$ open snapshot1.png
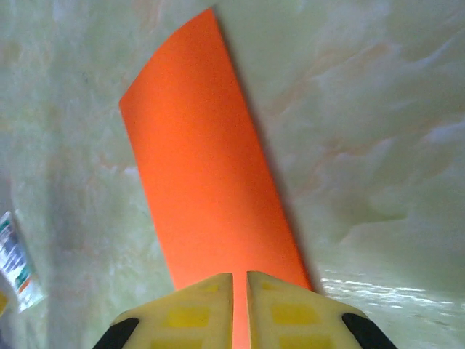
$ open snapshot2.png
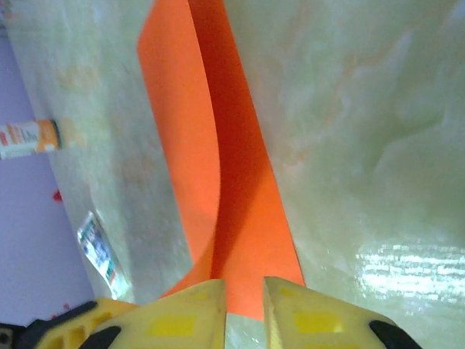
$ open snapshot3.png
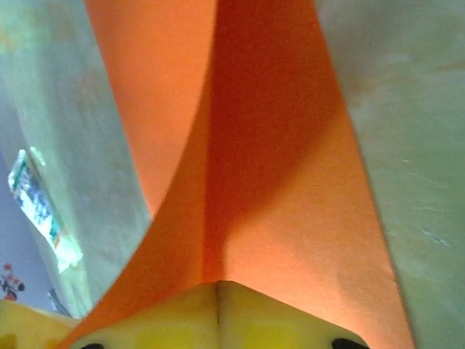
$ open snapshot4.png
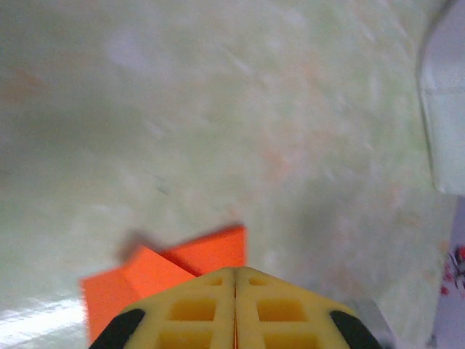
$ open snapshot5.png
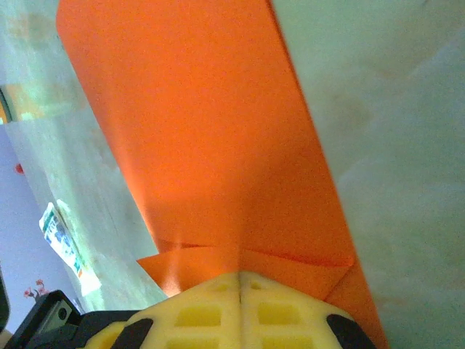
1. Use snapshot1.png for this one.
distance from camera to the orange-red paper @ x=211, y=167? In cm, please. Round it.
15 cm
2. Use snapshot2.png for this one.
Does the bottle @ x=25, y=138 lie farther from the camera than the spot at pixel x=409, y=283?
yes
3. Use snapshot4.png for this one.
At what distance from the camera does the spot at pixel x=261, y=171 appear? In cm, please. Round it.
19 cm
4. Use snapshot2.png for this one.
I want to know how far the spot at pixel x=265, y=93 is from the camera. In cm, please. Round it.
14 cm
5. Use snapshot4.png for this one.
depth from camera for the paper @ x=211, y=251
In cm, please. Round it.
17 cm
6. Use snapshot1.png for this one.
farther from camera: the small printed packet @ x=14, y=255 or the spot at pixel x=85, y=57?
the small printed packet @ x=14, y=255
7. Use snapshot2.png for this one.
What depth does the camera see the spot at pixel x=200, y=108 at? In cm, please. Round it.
18 cm
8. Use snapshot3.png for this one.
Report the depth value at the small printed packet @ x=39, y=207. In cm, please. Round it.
38 cm
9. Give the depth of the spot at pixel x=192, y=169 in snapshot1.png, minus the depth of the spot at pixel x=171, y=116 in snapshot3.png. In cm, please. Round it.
3 cm
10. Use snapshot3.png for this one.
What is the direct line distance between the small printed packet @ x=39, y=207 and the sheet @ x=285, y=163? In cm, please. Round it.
36 cm
